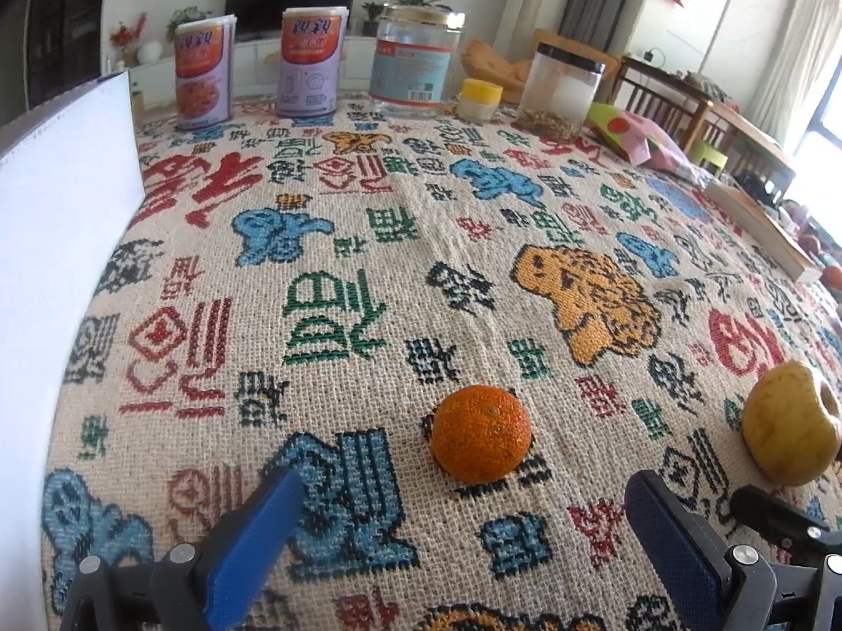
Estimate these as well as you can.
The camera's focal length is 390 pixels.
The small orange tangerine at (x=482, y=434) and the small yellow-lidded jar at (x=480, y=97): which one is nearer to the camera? small orange tangerine
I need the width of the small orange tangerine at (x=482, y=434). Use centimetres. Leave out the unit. 3.3
